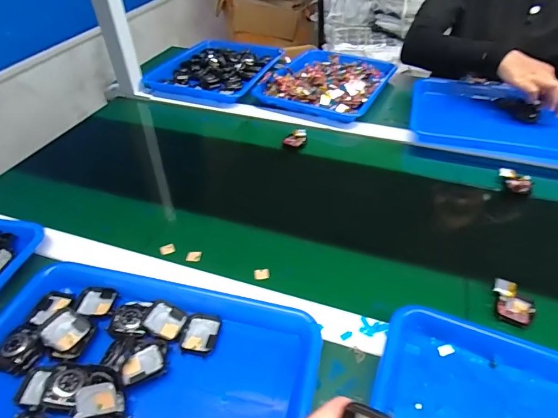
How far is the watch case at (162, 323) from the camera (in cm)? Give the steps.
Opposite edges: (147, 312), (180, 331)
True span ≈ 4.2 cm
Apparent span = √((180 − 147)² + (331 − 312)²) = 38 px
Focal length ≈ 370 px
Distance from the camera = focal length × true span ÷ apparent span = 370 × 4.2 ÷ 38 = 40.9 cm
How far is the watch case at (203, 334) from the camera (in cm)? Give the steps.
Opposite edges: (205, 314), (194, 353)
True span ≈ 4.4 cm
Apparent span = √((205 − 194)² + (353 − 314)²) = 41 px
Distance from the camera = focal length × true span ÷ apparent span = 370 × 4.4 ÷ 41 = 39.7 cm
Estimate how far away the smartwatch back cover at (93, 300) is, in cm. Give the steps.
Opposite edges: (77, 302), (114, 302)
True span ≈ 4.2 cm
Apparent span = 114 − 77 = 37 px
Distance from the camera = focal length × true span ÷ apparent span = 370 × 4.2 ÷ 37 = 42.0 cm
